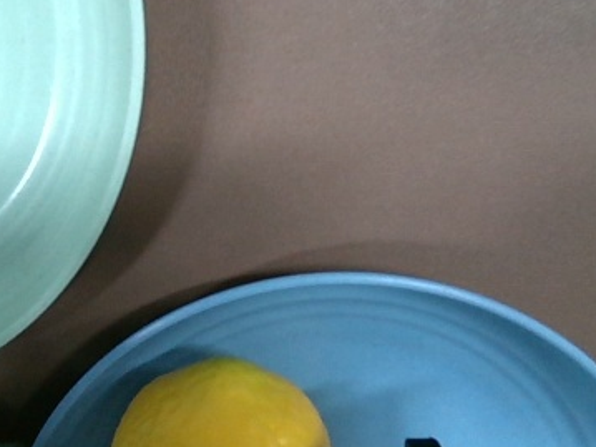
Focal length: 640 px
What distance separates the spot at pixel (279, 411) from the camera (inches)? 6.2
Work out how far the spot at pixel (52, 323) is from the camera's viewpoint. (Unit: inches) 7.5
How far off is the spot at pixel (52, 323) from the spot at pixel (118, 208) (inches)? 1.6
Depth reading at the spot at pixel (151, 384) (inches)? 6.6
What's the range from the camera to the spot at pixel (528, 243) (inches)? 7.4
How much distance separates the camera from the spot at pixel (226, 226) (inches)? 7.3
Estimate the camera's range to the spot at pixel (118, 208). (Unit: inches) 7.2
